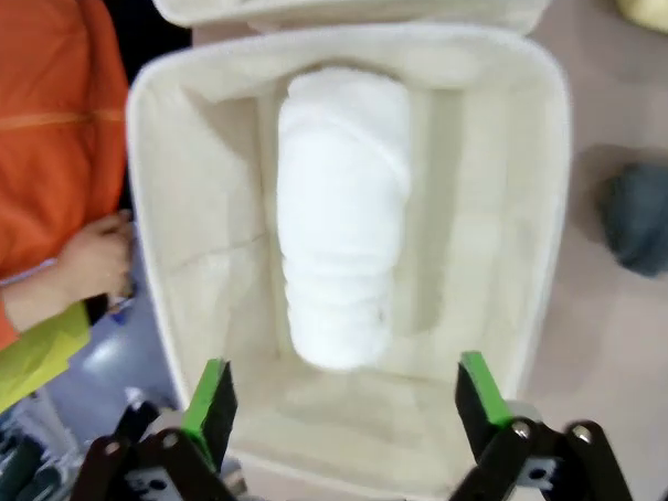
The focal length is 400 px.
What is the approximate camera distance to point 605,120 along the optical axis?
0.231 m

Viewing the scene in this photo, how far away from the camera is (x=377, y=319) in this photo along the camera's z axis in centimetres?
28.2

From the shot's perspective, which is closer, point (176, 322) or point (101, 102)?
point (176, 322)

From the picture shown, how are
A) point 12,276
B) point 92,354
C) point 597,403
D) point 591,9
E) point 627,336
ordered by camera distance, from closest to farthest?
point 591,9
point 627,336
point 597,403
point 12,276
point 92,354

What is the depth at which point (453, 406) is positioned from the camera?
31.8cm

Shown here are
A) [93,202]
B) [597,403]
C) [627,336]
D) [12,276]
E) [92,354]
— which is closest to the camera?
[627,336]

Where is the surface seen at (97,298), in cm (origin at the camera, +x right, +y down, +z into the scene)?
(-103.7, 20.8, 153.6)

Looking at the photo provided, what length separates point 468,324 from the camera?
1.049 feet

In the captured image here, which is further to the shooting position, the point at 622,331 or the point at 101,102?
the point at 101,102

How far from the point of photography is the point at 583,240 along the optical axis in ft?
0.878

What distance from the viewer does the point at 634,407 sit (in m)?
0.296

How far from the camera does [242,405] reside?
1.050 ft

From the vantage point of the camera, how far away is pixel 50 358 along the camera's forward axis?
1.145m

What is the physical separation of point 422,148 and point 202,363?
9.02 inches

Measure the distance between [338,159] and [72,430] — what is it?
136.14 inches

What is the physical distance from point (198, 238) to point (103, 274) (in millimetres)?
284

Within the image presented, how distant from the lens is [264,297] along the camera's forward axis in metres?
0.358

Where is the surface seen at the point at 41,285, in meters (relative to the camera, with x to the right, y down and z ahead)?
(-0.360, 0.042, 0.398)

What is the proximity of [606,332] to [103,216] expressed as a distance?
595mm

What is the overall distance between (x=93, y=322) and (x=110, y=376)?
70.7cm

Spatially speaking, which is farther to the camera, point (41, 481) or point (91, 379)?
point (91, 379)

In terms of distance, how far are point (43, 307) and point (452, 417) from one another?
1.560 feet

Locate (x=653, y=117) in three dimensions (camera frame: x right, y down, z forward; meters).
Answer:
(0.234, -0.099, 0.215)
